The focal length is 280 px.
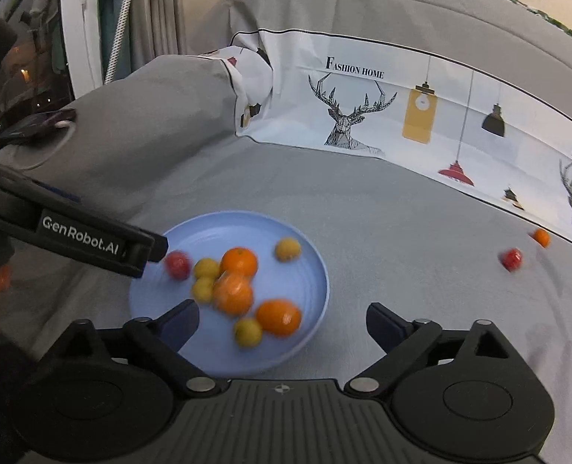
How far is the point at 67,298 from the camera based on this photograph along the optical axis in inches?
8.89

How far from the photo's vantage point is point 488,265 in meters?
0.311

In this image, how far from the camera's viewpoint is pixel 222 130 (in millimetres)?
481

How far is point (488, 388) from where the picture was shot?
0.045 metres

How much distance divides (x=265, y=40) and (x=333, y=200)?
428 millimetres

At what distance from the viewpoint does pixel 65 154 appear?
219 millimetres

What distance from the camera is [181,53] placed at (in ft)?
2.741

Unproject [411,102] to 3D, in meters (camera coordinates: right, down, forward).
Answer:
(0.260, -0.270, 0.489)

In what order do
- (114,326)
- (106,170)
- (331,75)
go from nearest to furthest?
(114,326) < (106,170) < (331,75)

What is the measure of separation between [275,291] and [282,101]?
18.27 inches

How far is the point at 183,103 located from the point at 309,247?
286mm

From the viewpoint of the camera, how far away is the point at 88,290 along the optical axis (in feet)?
0.824

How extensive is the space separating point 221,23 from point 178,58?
10.45 inches

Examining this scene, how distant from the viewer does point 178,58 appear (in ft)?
1.418

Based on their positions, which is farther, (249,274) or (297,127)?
(297,127)

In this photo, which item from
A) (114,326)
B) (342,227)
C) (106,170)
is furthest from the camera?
(342,227)

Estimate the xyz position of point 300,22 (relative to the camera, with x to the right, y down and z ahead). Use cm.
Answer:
(3.4, -47.0, 49.1)

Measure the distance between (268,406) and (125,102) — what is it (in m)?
0.396

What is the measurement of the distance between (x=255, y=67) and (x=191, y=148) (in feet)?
0.823

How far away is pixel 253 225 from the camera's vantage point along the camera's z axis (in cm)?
33.0

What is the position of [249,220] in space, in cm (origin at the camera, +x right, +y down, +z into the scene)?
(-4.4, -1.4, 33.2)

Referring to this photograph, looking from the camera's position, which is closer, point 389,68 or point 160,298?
point 160,298

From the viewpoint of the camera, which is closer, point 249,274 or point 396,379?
point 396,379
